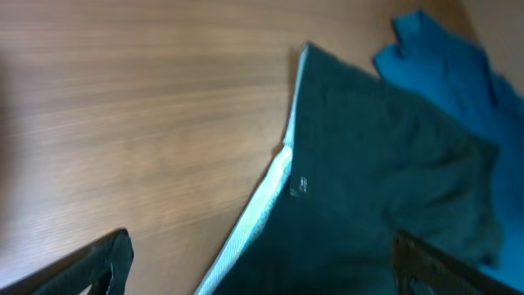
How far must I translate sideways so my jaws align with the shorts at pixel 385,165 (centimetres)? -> I'd say 21 cm to the right.
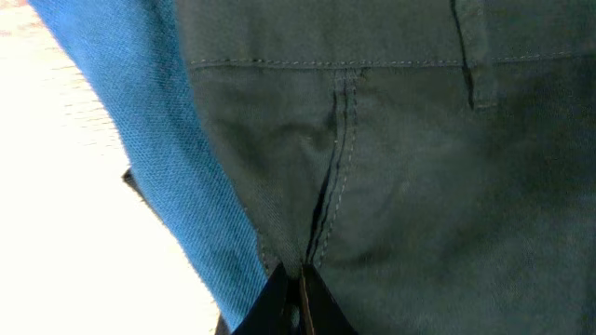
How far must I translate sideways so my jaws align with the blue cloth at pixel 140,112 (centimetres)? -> I'd say 5 cm to the left.
